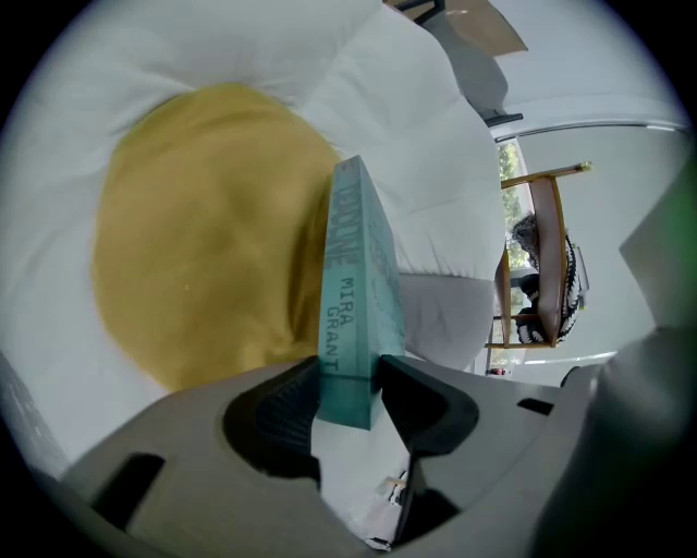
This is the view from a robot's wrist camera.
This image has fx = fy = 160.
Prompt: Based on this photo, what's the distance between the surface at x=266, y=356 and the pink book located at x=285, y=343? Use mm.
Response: No pink book in view.

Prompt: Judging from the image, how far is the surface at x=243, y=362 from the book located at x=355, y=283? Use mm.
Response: 101 mm.

